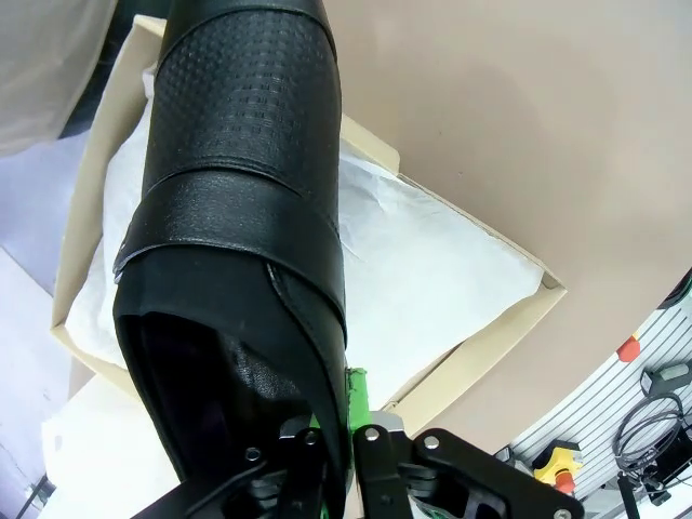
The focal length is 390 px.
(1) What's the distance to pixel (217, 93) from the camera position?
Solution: 0.101 metres
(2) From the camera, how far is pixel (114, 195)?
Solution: 0.282 metres
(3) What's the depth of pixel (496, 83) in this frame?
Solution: 0.297 metres
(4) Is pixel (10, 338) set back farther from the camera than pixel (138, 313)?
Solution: yes
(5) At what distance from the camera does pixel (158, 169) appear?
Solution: 0.101 metres
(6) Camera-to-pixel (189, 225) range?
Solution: 0.087 metres
